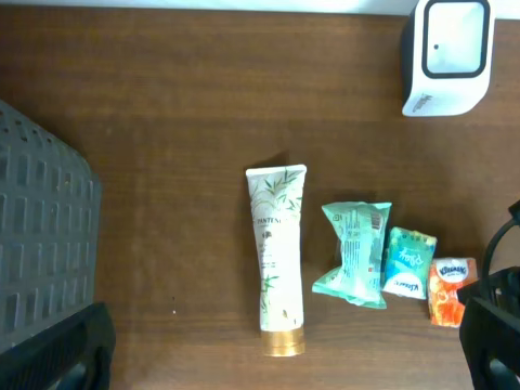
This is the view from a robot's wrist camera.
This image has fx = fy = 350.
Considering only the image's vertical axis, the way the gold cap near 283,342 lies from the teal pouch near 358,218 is down.
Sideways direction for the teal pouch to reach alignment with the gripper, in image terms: left.
